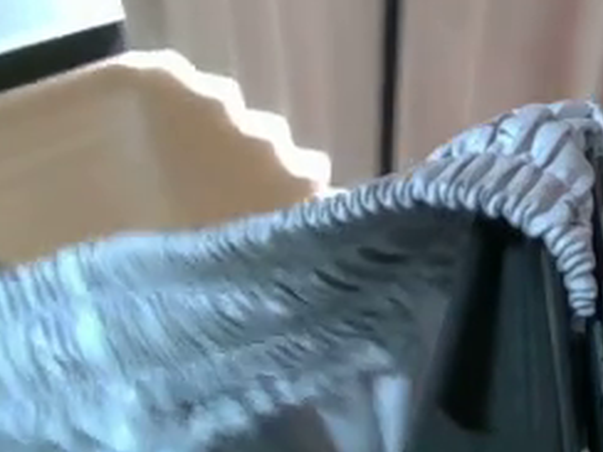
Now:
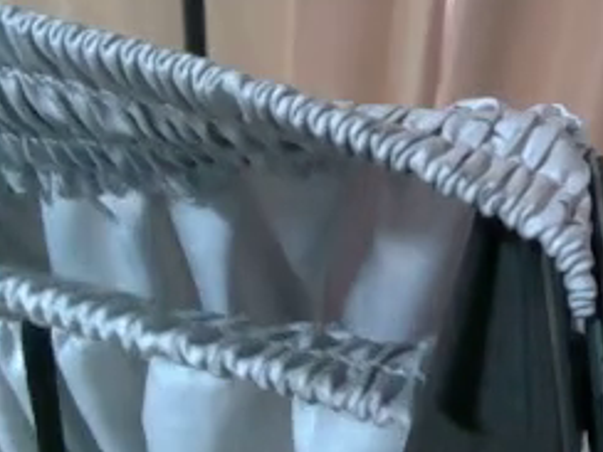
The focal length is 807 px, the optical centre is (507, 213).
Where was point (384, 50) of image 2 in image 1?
[567, 48]
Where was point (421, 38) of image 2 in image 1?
out of view
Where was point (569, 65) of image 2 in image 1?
out of view
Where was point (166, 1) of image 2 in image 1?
out of view
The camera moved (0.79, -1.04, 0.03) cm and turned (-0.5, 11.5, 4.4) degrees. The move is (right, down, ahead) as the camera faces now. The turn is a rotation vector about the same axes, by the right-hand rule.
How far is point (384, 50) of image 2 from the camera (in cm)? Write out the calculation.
Match in image 1: (567, 48)
Lens distortion: small
With the camera's turn undone = (567, 48) rotated by (0.5, -11.5, -4.4) degrees = (391, 42)
Parallax in y = 42 - 50 = -8 px, too small to triangulate
Depth by eye ≈ 91.9 cm
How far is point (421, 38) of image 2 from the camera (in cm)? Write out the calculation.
Match in image 1: out of view, so can't triangulate
Depth by eye ≈ 87.0 cm
